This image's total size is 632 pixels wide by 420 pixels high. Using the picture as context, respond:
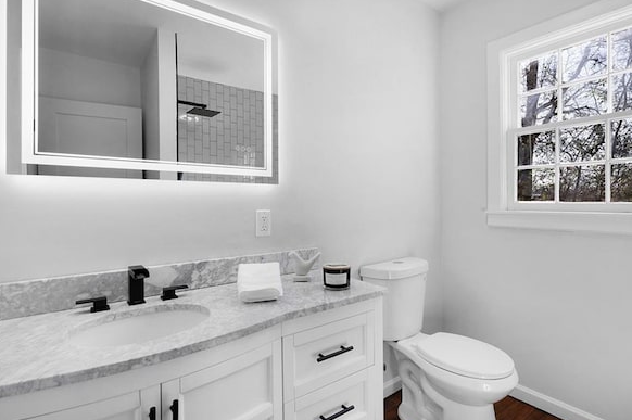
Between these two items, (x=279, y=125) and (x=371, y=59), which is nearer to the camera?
(x=279, y=125)

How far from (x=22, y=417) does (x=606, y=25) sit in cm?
272

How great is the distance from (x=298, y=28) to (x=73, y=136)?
1132mm

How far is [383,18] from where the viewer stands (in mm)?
2067

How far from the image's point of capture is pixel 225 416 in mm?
915

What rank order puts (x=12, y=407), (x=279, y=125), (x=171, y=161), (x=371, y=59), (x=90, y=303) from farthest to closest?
1. (x=371, y=59)
2. (x=279, y=125)
3. (x=171, y=161)
4. (x=90, y=303)
5. (x=12, y=407)

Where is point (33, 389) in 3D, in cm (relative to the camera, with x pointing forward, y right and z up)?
(66, -56, -36)

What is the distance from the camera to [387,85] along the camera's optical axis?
208 centimetres

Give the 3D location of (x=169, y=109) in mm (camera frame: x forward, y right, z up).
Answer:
(1316, -577, 399)

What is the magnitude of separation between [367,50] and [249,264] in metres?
1.44

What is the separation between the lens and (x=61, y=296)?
3.55 feet

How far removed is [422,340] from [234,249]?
3.57ft

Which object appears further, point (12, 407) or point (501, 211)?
point (501, 211)

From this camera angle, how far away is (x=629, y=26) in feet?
5.53

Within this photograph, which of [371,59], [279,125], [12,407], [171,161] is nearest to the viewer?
[12,407]

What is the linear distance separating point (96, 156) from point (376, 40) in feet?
5.43

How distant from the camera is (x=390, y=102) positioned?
2.10 meters

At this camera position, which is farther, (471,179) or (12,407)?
(471,179)

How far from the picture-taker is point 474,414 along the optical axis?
151cm

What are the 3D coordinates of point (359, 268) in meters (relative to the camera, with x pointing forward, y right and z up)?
(1.92, 0.25, -0.34)

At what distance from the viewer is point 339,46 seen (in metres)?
1.85

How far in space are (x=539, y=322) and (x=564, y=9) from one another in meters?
1.76

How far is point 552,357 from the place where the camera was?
190 cm
